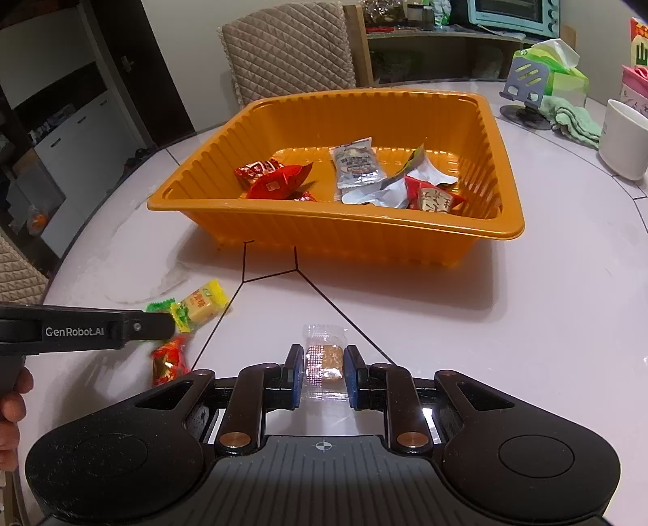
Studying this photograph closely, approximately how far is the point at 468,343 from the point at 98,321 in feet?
0.697

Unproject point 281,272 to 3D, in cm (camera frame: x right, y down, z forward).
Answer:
(-3.4, -0.6, 23.7)

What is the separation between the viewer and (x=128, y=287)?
0.267 meters

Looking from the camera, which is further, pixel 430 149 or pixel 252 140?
pixel 252 140

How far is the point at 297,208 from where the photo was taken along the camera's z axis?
0.172 meters

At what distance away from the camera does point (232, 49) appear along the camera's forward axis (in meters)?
0.788

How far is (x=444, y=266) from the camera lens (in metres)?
0.210

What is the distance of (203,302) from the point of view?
0.214 meters

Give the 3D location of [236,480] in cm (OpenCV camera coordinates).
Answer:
(-1.6, 3.6, 4.5)

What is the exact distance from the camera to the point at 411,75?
1076 mm

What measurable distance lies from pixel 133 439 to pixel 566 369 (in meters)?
0.219

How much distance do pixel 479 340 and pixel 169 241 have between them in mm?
304

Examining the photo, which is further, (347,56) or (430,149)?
(347,56)

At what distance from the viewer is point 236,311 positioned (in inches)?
8.75

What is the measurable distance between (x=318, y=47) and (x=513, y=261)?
3.328ft

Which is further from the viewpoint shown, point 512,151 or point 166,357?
point 512,151

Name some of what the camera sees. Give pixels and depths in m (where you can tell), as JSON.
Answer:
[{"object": "green cloth", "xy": [575, 119]}, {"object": "quilted chair", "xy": [288, 45], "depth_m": 0.806}, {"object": "tissue pack", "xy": [562, 68]}, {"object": "red snack packet", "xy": [167, 359], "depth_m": 0.184}, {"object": "orange tray", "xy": [331, 230], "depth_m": 0.200}, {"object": "yellow candy", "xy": [200, 305], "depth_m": 0.213}]

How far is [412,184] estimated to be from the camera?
221 mm
